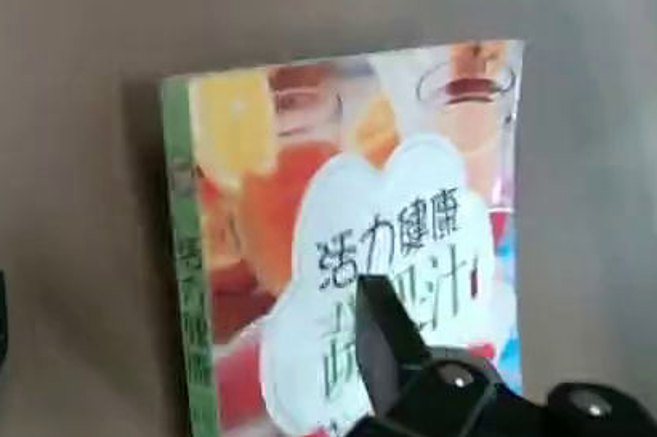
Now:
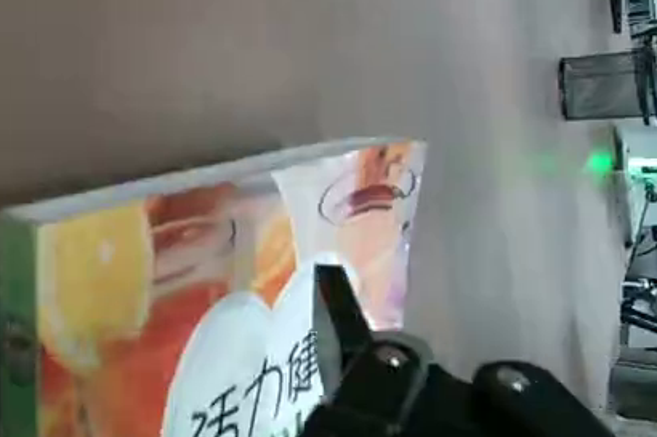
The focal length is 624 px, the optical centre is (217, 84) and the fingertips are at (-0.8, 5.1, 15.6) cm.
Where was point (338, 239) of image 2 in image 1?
[439, 123]
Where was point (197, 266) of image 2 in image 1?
[311, 127]
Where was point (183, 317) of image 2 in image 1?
[303, 166]
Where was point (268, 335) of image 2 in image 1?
[378, 194]
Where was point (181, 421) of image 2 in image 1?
[308, 248]
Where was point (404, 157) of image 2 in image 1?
[500, 54]
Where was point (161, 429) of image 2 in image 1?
[291, 250]
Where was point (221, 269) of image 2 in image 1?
[332, 133]
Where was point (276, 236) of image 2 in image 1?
[377, 112]
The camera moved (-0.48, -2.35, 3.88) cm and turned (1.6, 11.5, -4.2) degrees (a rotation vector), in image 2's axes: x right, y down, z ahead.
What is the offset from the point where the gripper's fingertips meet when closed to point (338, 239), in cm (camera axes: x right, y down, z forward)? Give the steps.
Match in image 1: (439, 123)
Lens distortion: small
Corrected for the turn = (439, 123) rotated by (-1.6, -11.5, 4.2) degrees = (302, 149)
Parallax in y = 149 - 239 = -90 px
Pixels from centre = 149 - 84 = 65 px
Depth = (focal length × move down - pixels from centre × move ahead) / parallax = (624 × (-2.35) - 65 × 3.88) / (-90) = (-1466.4 - 252.2) / (-90) = -1718.6 / (-90) = 19.1 cm
Right of the camera = (x - centre x) × depth / focal length = (338 - 217) × 19.1 / 624 = 3.7 cm
Down from the camera = (y - centre y) × depth / focal length = (239 - 84) × 19.1 / 624 = 4.7 cm
From the fingertips = (right, down, depth) - fingertips = (3.7, 4.7, 19.1) - (-0.8, 5.1, 15.6) = (4.5, -0.4, 3.5) cm
Between the fingers? no
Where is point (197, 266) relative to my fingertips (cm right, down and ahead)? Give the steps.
Match in image 1: (311, 127)
Lens distortion: small
Corrected for the turn = (311, 127) rotated by (-1.6, -11.5, 4.2) degrees = (181, 146)
Parallax in y = 146 - 266 = -120 px
Pixels from centre = 146 - 84 = 62 px
Depth = (focal length × move down - pixels from centre × move ahead) / parallax = (624 × (-2.35) - 62 × 3.88) / (-120) = (-1466.4 - 240.56) / (-120) = -1706.96 / (-120) = 14.2 cm
Right of the camera = (x - centre x) × depth / focal length = (197 - 217) × 14.2 / 624 = -0.5 cm
Down from the camera = (y - centre y) × depth / focal length = (266 - 84) × 14.2 / 624 = 4.1 cm
From the fingertips = (right, down, depth) - fingertips = (-0.5, 4.1, 14.2) - (-0.8, 5.1, 15.6) = (0.3, -1.0, -1.4) cm
Between the fingers? maybe
